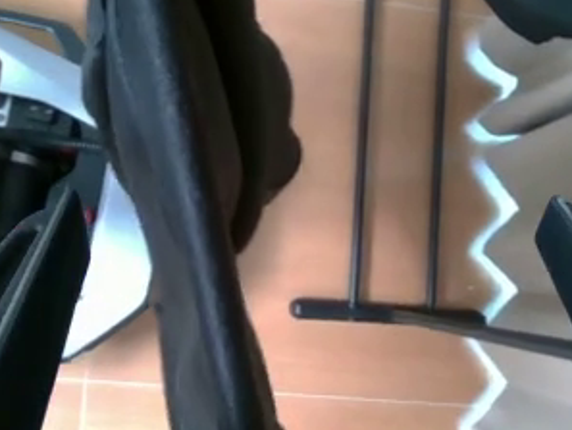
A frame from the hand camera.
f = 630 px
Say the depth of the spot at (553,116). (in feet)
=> Approx. 3.9 ft
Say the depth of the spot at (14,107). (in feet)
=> Approx. 3.1 ft
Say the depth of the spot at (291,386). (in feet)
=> Approx. 4.0 ft
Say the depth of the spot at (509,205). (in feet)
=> Approx. 4.2 ft
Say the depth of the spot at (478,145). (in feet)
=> Approx. 4.2 ft
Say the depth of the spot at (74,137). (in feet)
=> Approx. 3.1 ft
